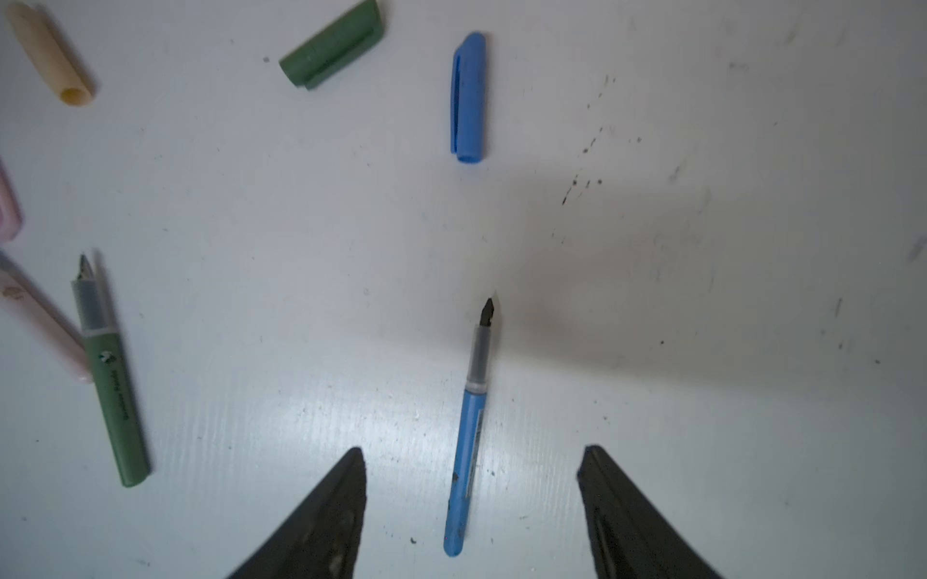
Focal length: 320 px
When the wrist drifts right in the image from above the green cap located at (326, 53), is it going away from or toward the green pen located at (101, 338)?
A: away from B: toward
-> A
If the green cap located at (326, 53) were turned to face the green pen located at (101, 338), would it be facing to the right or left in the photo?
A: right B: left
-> B
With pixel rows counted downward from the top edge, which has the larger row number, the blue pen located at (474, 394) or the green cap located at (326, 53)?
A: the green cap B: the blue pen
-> B
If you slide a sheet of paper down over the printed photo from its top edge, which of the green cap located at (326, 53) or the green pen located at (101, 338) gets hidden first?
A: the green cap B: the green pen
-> A
